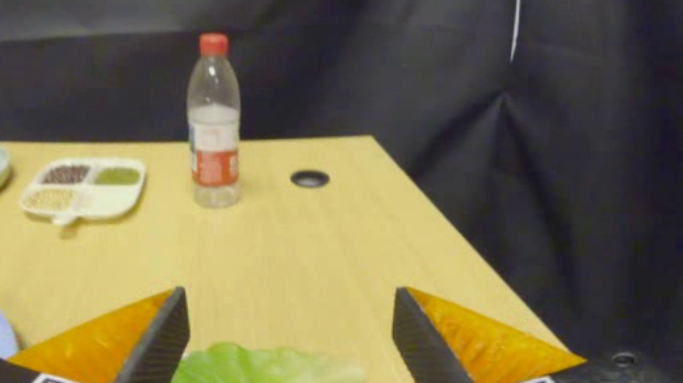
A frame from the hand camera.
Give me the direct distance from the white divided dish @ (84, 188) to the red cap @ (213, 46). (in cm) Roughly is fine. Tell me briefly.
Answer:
Looks like 27 cm.
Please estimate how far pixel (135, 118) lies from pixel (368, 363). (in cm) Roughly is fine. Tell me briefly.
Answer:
Roughly 68 cm in a straight line.
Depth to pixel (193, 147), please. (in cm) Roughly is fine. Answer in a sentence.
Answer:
The camera is 47 cm from pixel (193, 147).
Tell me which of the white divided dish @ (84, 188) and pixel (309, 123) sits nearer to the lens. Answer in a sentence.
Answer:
The white divided dish @ (84, 188) is closest.
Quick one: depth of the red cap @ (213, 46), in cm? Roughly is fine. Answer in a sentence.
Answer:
Its depth is about 42 cm.
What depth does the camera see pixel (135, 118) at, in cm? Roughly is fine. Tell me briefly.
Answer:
Maybe 74 cm.
